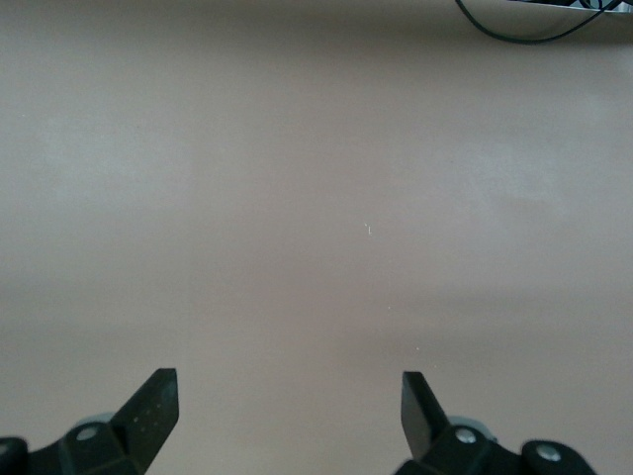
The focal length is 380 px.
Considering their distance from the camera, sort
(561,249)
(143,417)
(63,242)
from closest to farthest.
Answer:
(143,417), (63,242), (561,249)

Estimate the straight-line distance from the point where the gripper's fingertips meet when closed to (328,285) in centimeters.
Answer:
41.1

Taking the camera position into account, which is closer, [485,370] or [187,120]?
[187,120]

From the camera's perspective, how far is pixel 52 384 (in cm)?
55.5

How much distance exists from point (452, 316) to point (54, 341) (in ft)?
1.945

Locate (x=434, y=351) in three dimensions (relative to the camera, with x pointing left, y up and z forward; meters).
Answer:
(-0.179, -0.175, 0.591)

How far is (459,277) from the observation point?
1.926 ft

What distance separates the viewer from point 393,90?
0.562 m

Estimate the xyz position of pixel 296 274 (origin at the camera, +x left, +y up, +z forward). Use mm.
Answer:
(34, -53, 570)

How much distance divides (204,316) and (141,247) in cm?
13.4

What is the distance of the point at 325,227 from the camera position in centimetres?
56.9

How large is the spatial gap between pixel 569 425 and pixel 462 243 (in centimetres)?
34.7

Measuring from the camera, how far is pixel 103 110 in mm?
536

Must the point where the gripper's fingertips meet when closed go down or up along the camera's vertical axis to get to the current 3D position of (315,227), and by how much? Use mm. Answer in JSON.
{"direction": "up", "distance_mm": 77}

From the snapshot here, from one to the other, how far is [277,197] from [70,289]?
32.7 cm

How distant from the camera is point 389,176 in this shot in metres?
0.570

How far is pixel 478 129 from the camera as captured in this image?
0.574 metres

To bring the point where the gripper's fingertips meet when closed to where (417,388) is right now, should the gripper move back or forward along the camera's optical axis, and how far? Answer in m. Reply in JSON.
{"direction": "back", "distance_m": 0.034}

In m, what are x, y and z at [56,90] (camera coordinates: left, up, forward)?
(0.367, 0.208, 0.530)

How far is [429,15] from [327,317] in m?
0.471

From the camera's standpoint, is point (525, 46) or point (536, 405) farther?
point (536, 405)

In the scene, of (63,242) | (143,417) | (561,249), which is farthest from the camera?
(561,249)

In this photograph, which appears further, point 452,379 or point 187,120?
point 452,379

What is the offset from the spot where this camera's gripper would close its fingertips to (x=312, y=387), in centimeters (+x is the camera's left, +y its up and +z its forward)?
(0.0, -16.6, 41.7)

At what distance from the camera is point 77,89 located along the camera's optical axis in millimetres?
532

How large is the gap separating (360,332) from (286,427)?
18.3 cm

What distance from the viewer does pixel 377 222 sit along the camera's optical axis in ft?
1.881
